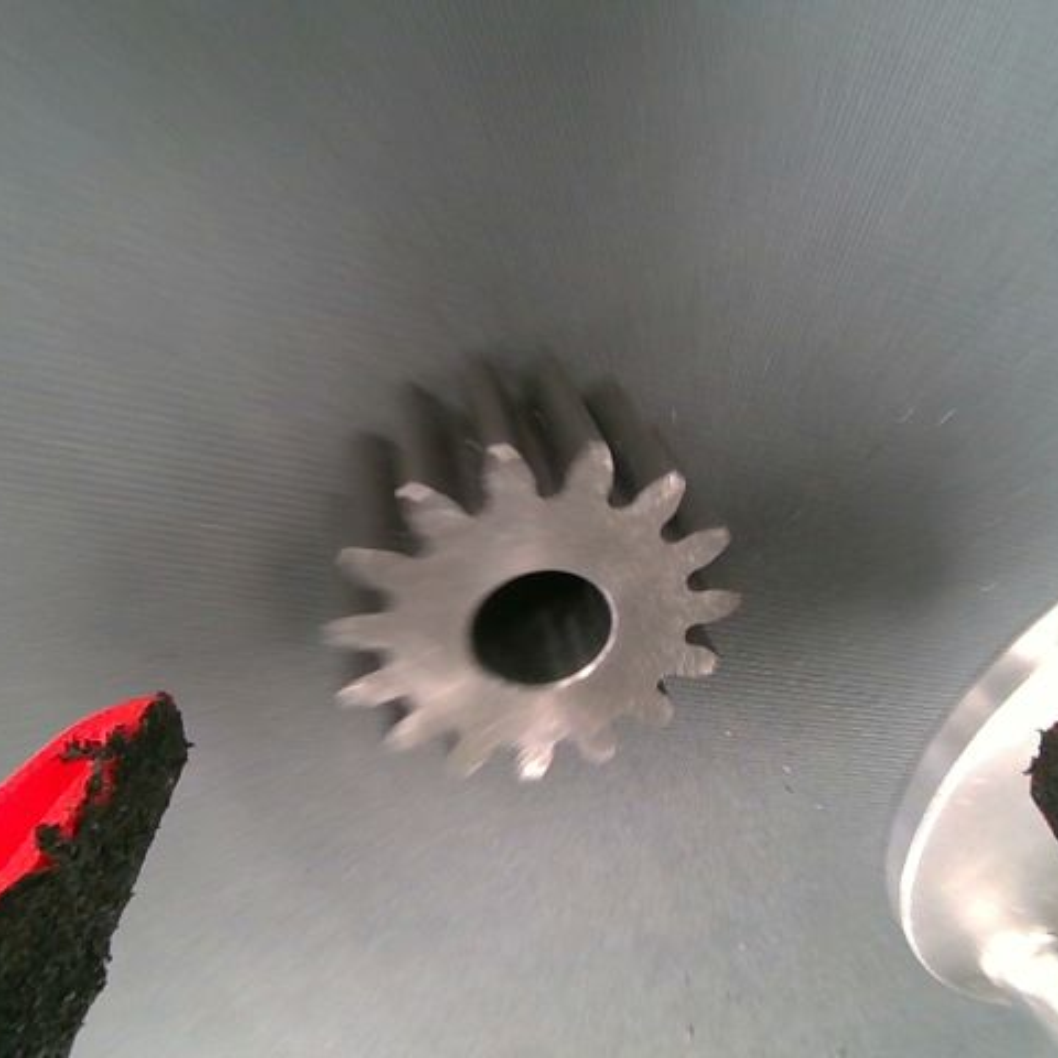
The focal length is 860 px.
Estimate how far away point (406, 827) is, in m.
0.13
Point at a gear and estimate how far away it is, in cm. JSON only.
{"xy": [525, 519], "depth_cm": 7.7}
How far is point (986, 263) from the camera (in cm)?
9.7
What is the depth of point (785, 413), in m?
0.10
